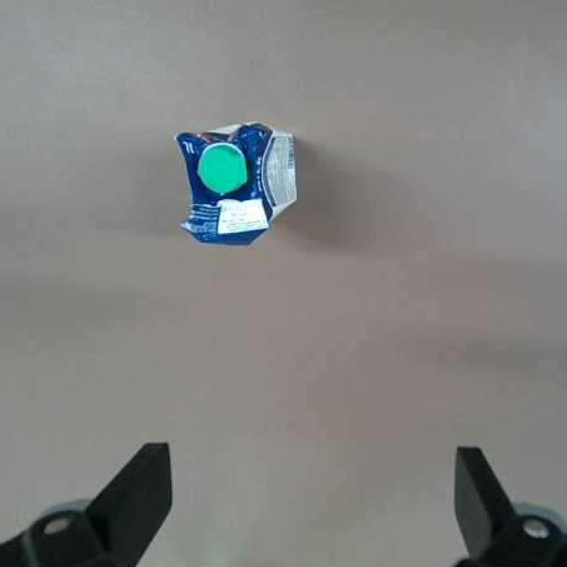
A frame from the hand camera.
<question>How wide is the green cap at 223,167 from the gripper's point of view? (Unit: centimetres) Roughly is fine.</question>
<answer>Close to 3 centimeters.</answer>
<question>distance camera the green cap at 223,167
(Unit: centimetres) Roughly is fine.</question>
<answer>It's about 33 centimeters away.</answer>
